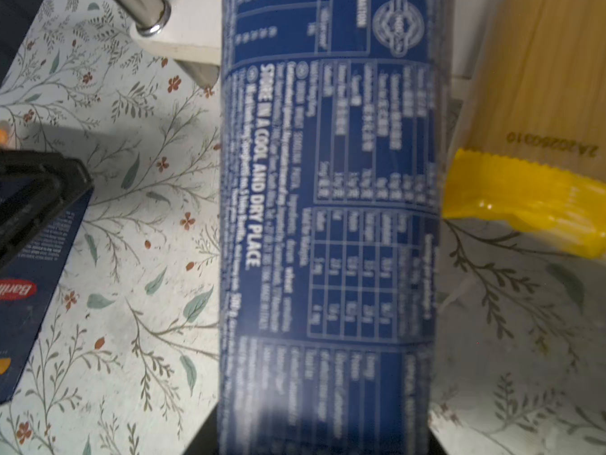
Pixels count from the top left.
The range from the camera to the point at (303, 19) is 6 centimetres.
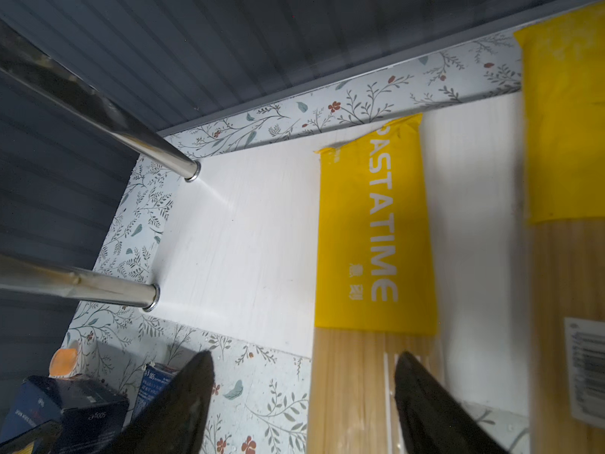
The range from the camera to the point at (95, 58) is 47 centimetres.
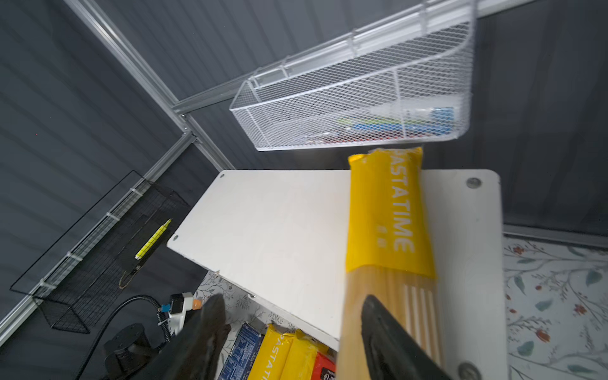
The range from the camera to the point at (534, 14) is 25 centimetres.
